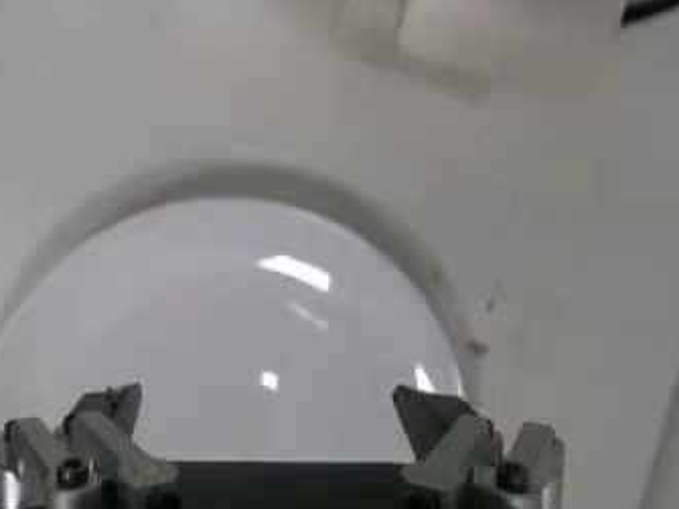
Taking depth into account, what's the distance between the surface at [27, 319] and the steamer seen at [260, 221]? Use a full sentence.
I'd need a view that shows the steamer, and this one doesn't.
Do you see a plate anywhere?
yes
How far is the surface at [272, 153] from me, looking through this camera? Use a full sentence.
Seen from the camera, the surface at [272, 153] lies at a depth of 43.5cm.
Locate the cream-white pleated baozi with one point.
I don't see the cream-white pleated baozi anywhere in the frame.
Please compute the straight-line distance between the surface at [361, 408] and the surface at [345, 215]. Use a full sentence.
The distance from the surface at [361, 408] to the surface at [345, 215] is 13.0cm.
